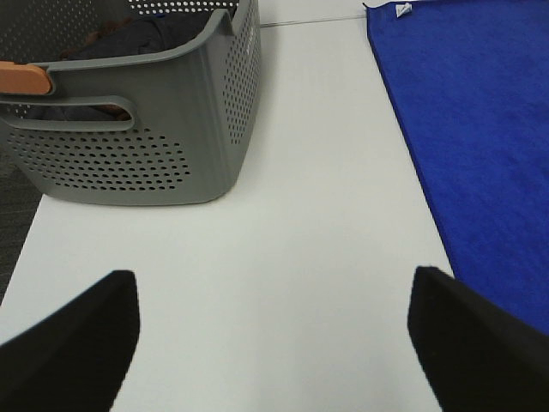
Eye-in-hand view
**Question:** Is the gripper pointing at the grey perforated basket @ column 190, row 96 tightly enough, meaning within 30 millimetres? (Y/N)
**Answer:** N

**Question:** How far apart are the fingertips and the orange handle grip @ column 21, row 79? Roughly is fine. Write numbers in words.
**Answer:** two hundred ninety-seven millimetres

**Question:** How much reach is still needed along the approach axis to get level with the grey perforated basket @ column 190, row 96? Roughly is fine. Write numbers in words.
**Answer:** two hundred fifty-two millimetres

